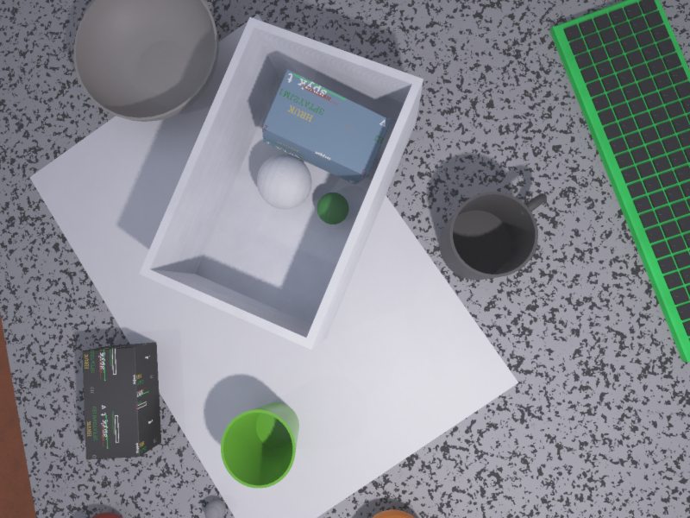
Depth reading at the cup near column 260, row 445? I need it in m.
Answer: 0.570 m
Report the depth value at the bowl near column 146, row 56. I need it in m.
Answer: 0.630 m
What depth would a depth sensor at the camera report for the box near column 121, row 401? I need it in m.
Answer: 0.546 m
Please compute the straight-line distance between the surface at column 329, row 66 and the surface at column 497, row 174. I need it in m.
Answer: 0.245 m
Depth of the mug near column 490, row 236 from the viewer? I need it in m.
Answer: 0.571 m
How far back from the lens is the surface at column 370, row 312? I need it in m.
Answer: 0.581 m
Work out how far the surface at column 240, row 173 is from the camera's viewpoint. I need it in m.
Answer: 0.607 m
